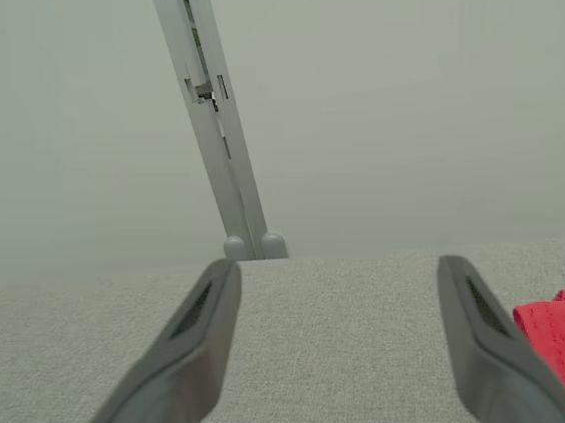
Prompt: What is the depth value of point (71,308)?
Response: around 18.8 inches

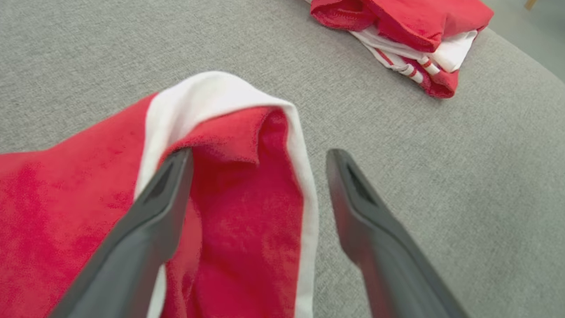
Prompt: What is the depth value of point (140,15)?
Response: around 9.3 inches

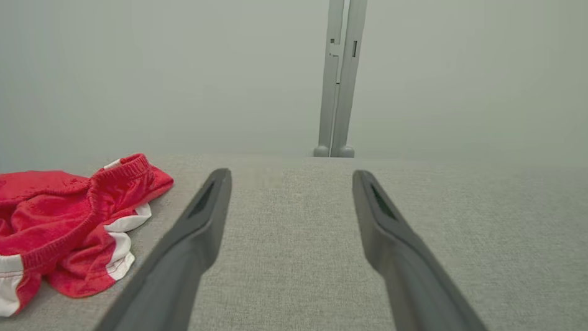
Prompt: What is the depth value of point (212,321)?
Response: around 8.7 inches

